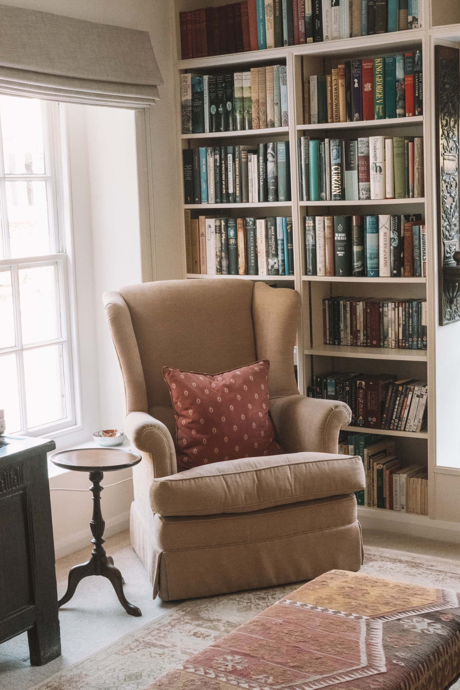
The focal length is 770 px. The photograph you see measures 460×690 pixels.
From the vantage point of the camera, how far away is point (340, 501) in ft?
9.40

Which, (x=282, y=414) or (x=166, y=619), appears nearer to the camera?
(x=166, y=619)

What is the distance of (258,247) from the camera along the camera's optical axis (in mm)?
3619

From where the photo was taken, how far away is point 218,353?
10.9 feet

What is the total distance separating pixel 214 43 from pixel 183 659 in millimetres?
2704

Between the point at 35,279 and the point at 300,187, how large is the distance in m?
1.24

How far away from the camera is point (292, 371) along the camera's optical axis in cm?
336

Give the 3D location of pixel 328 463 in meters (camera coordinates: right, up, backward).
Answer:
(0.36, -0.43, -2.83)

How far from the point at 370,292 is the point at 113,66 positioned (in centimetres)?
156

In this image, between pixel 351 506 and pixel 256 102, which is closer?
pixel 351 506

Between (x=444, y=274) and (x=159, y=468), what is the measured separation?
4.78 ft

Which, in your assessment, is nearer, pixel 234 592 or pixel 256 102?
pixel 234 592

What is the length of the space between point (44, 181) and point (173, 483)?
1523 millimetres

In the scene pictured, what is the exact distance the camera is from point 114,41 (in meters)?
3.27

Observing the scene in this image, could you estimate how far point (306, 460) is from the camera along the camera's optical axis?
2821 millimetres

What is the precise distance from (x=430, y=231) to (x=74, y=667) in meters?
2.13

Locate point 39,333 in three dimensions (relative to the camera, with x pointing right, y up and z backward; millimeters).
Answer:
(-837, 48, -3403)

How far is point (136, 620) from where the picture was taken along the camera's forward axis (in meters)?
2.69

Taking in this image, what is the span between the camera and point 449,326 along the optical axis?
340 cm

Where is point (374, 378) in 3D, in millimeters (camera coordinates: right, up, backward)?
(657, -154, -3515)

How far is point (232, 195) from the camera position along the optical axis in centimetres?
366
